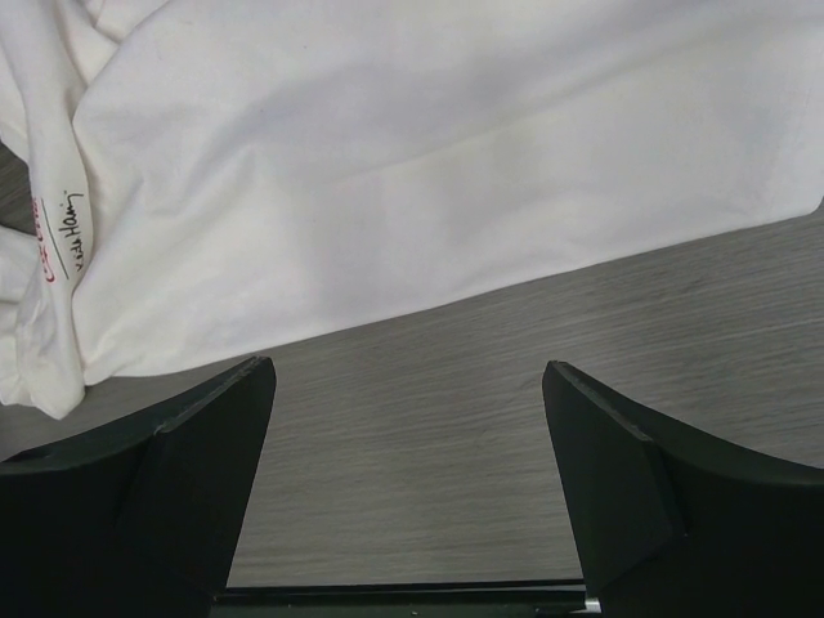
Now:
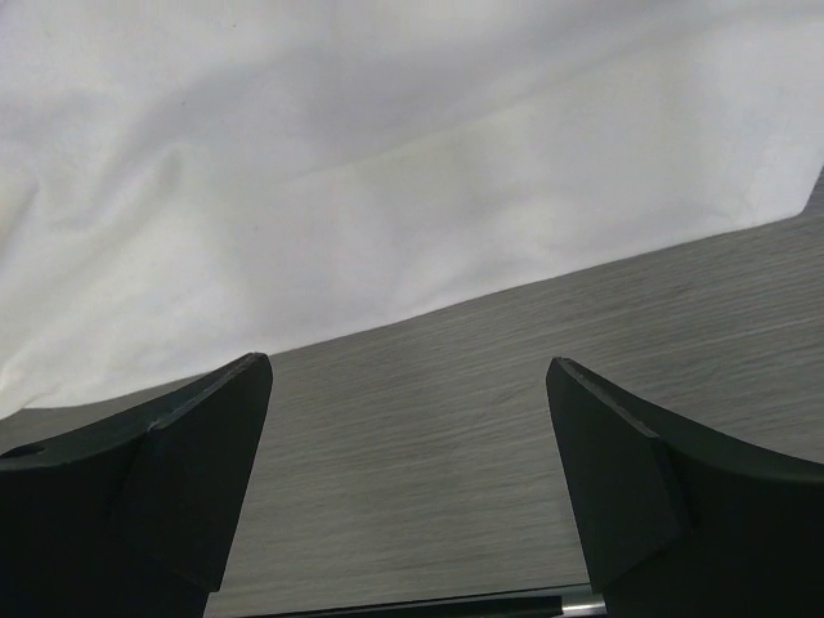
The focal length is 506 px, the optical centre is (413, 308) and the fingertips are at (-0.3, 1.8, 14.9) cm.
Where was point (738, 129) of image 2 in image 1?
[753, 130]
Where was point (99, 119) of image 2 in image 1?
[193, 125]
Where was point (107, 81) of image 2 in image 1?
[202, 95]
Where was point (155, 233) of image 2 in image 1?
[230, 223]
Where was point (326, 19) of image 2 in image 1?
[382, 38]
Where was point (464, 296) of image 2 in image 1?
[495, 285]
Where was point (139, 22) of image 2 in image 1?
[230, 46]
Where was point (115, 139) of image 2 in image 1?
[204, 142]
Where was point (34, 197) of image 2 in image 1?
[138, 189]
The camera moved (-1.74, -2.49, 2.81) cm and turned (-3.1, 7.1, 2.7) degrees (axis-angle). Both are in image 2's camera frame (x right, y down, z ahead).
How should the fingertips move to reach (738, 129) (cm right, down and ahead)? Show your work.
Match in image 1: (753, 130)
Lens distortion: small
Corrected for the turn = (753, 130) rotated by (3.1, -7.1, -2.7) degrees = (666, 99)
Shift in x = 666 - 738 = -72 px
Pixels from centre = 666 - 413 = 253 px
Depth = (focal length * move right - pixels from centre * move ahead) / shift = (506 * (-1.74) - 253 * 2.81) / (-72) = (-880.44 - 710.93) / (-72) = -1591.37 / (-72) = 22.1 cm
Right of the camera ~ 14.4 cm
Down from the camera ~ -7.9 cm
Offset = (right, down, depth) - fingertips = (14.4, -7.9, 22.1) - (-0.3, 1.8, 14.9) = (14.7, -9.7, 7.2) cm
Would the fingertips close on that exact spot? no
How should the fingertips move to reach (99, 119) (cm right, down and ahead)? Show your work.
Match in image 1: (193, 125)
Lens distortion: small
Corrected for the turn = (193, 125) rotated by (3.1, -7.1, -2.7) degrees = (98, 93)
Shift in y = 93 - 119 = -26 px
Pixels from centre = 93 - 308 = -215 px
Depth = (focal length * move down - pixels from centre * move ahead) / shift = (506 * (-2.49) - (-215) * 2.81) / (-26) = (-1259.94 - (-604.15)) / (-26) = -655.79 / (-26) = 25.2 cm
Right of the camera ~ -15.9 cm
Down from the camera ~ -9.6 cm
Offset = (right, down, depth) - fingertips = (-15.9, -9.6, 25.2) - (-0.3, 1.8, 14.9) = (-15.6, -11.4, 10.3) cm
Would the fingertips close on that exact spot? no
